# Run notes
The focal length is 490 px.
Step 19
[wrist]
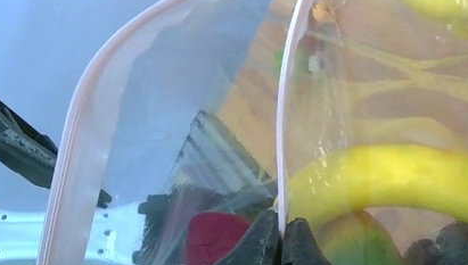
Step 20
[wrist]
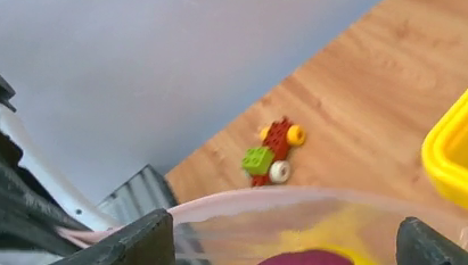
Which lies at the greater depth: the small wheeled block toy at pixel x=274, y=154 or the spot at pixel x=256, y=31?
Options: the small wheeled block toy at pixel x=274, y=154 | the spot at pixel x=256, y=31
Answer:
the spot at pixel x=256, y=31
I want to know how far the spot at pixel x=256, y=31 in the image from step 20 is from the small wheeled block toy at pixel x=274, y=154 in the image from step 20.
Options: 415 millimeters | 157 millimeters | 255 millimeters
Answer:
255 millimeters
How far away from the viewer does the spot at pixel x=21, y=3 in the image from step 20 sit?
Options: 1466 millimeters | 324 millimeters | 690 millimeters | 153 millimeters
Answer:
690 millimeters
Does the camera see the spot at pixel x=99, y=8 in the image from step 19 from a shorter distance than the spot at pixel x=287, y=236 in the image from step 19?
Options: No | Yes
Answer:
No
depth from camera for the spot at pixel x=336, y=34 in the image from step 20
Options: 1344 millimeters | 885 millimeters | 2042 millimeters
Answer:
885 millimeters
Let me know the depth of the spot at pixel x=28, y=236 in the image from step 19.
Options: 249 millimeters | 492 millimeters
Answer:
492 millimeters
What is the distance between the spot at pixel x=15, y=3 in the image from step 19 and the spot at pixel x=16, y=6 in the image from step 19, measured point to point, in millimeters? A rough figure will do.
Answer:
3 millimeters
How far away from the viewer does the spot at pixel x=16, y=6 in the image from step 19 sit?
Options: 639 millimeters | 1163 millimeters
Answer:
639 millimeters
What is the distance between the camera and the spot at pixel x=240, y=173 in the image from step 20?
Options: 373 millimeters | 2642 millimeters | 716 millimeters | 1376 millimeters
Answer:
716 millimeters
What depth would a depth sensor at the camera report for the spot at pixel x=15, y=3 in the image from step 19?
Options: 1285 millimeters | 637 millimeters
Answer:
637 millimeters
